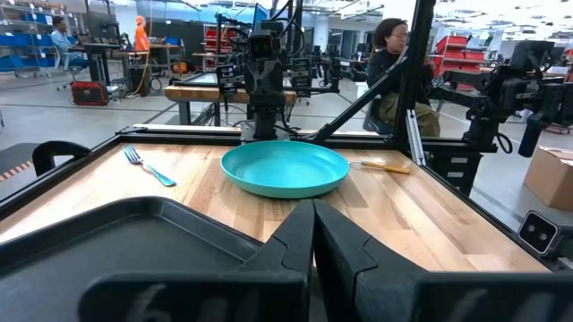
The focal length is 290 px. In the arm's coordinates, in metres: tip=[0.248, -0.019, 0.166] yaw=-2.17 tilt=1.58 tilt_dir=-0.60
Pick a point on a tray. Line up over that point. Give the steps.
Tray: pixel (128, 237)
Where the gripper would land: below the picture
Error right in the picture ≈ -0.216 m
Error up in the picture ≈ 0.228 m
Picture right, in the arm's axes = (cos(yaw), sin(yaw)) = (cos(-2.17), sin(-2.17)) = (-0.564, -0.826)
Picture up, in the arm's axes = (-sin(yaw), cos(yaw)) = (0.826, -0.564)
Move = error right × picture right + error up × picture up = -0.216 × (-0.564, -0.826) + 0.228 × (0.826, -0.564) = (0.310, 0.050) m
Goal = tip + move = (0.248, -0.019) + (0.310, 0.050) = (0.558, 0.031) m
Length of the move = √(0.310² + 0.050²) = 0.314 m
Already lined up (within 0.02 m)? 0.314 ≥ 0.02, so no
